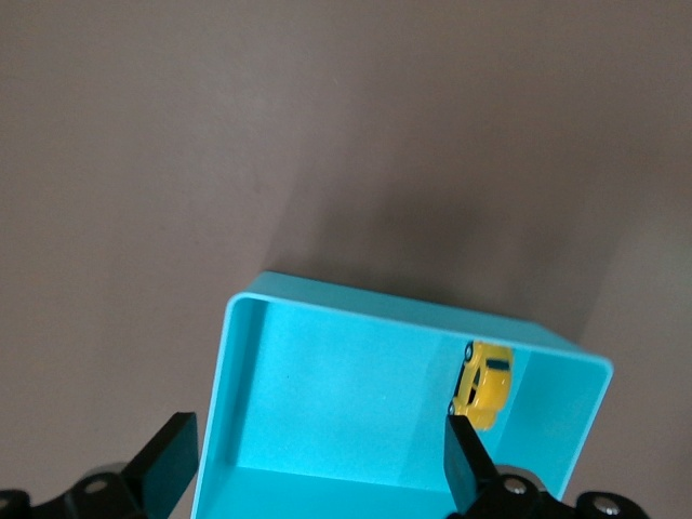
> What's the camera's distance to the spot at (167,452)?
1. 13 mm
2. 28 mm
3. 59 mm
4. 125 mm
4. 125 mm
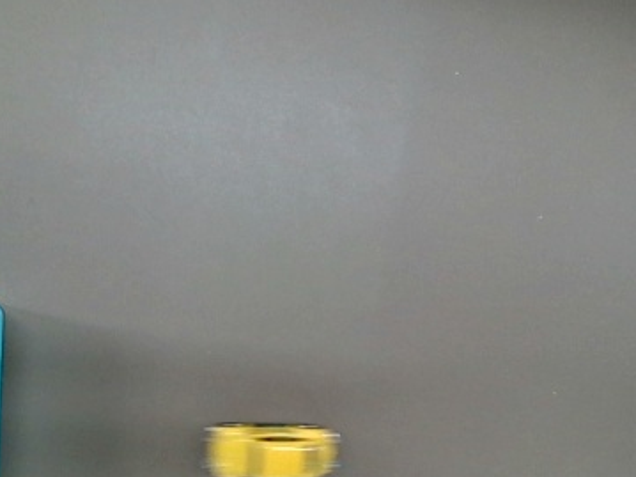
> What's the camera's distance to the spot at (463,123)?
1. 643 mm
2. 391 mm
1. 643 mm
